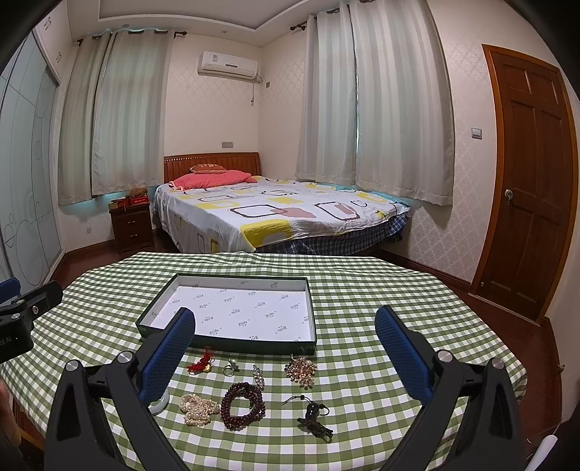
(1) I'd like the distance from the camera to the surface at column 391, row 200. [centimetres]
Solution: 163.2 centimetres
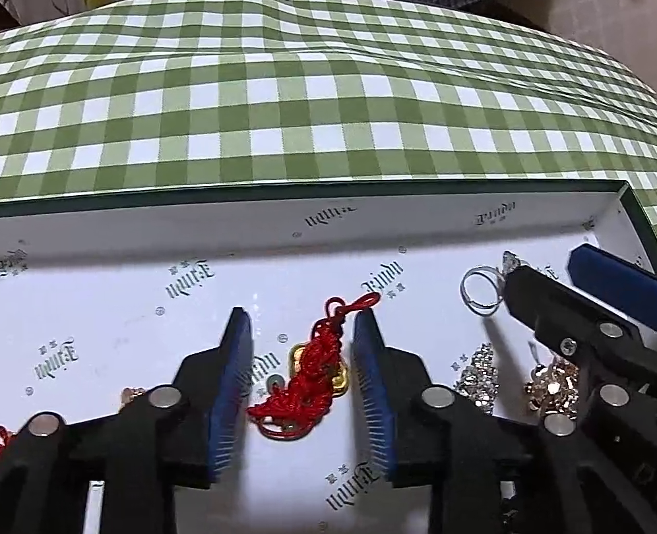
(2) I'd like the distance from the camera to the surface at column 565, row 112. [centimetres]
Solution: 22.2 centimetres
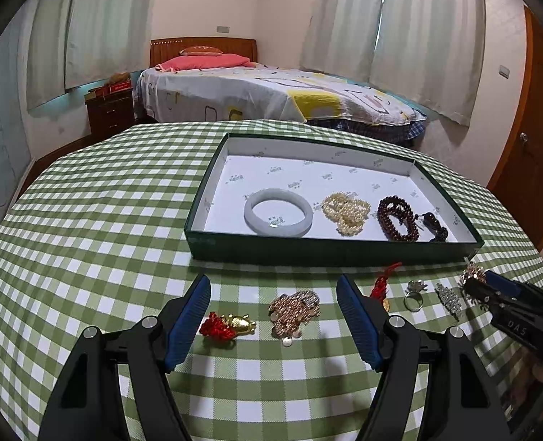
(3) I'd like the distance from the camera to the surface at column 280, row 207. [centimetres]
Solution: 23.6 centimetres
